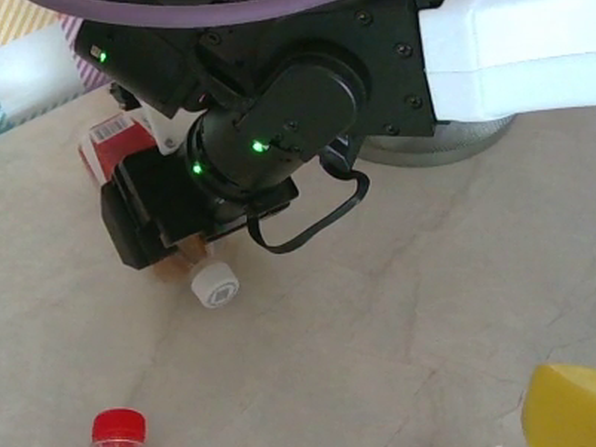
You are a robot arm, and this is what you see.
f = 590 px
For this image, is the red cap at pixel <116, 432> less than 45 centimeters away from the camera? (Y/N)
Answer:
Y.
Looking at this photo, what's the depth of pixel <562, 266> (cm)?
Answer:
45.9 centimeters.
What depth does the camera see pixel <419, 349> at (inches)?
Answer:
16.5 inches.
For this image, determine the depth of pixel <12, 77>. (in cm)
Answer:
54.2 centimeters.
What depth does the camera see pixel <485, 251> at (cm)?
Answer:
46.7 centimeters.
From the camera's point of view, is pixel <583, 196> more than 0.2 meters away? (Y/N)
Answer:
Y.
